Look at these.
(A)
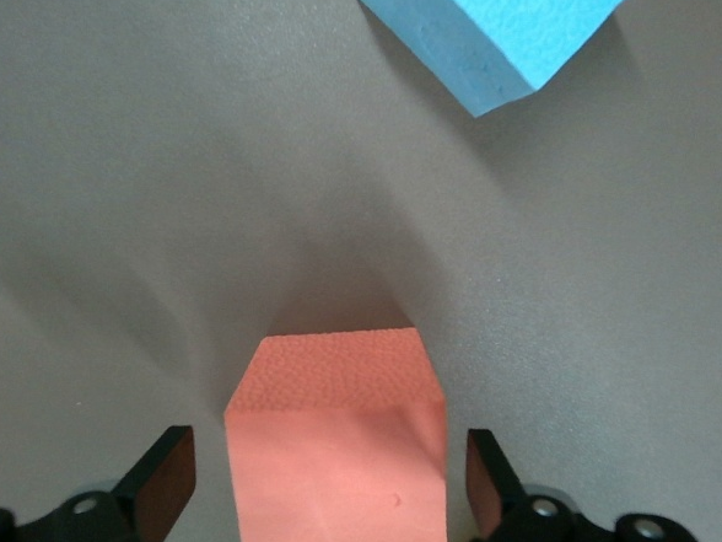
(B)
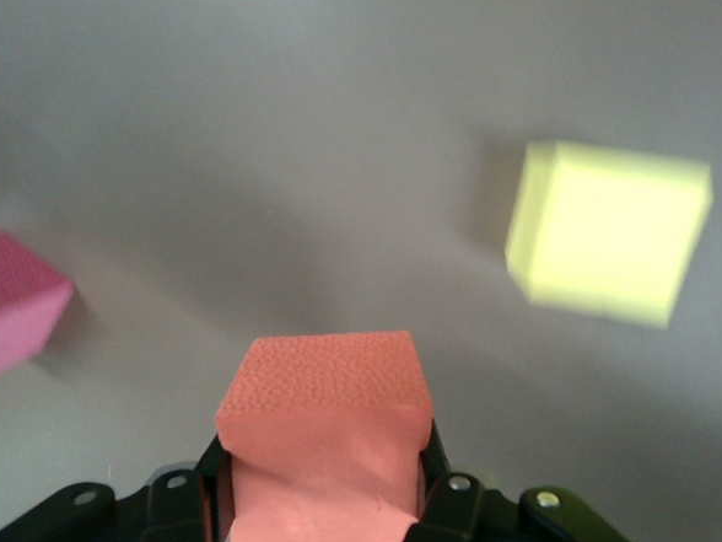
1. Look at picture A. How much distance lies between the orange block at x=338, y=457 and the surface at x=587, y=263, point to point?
~116 millimeters
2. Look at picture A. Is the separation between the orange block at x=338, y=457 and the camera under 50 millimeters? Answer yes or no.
no
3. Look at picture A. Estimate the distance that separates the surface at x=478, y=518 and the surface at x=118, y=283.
~150 millimeters
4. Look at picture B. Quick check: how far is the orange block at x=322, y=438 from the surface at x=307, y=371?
~29 millimeters
